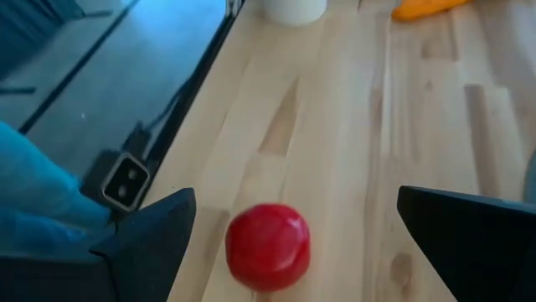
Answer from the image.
I'm trying to aim at the red round fruit — tell me the sideways and up/down shift. In meters, please.
0.015m to the left; 0.067m down.
Along the gripper's forward direction, how far do the fingertips have left to the red round fruit, in meters?
0.060m.
